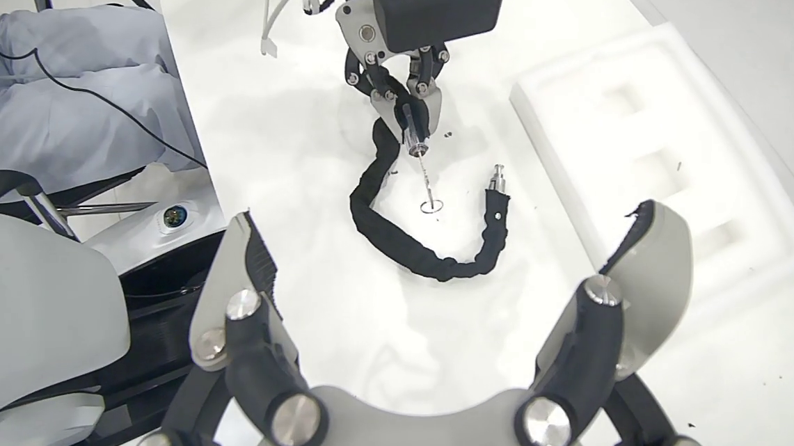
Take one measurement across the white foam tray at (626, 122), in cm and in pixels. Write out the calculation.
Real size: about 31.0 cm
Opposite edges: (589, 50), (733, 307)
Size in the image = sqrt((733 - 589)^2 + (307 - 50)^2) = 295 px
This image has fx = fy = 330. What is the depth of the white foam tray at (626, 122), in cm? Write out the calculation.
Distance = focal length * real size / size in the image = 330 * 31.0 / 295 = 34.7 cm
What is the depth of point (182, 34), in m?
0.48
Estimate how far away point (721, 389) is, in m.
0.31
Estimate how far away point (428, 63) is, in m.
0.27
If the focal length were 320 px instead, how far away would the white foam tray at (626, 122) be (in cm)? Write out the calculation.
Distance = focal length * real size / size in the image = 320 * 31.0 / 295 = 33.6 cm
